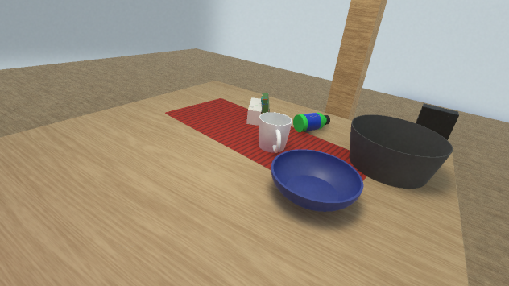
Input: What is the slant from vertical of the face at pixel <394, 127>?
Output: About 10 deg.
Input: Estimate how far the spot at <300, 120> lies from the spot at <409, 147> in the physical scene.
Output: About 30 cm.
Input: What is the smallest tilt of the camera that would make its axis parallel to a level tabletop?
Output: About 28 deg.
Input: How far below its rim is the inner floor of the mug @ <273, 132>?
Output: About 8 cm.
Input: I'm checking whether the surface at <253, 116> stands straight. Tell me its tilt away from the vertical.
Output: About 0 deg.
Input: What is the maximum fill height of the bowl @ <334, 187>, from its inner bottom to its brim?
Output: About 5 cm.
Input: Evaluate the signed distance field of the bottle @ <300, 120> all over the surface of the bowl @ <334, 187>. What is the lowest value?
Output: About 18 cm.
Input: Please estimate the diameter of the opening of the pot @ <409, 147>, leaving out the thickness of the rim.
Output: About 22 cm.
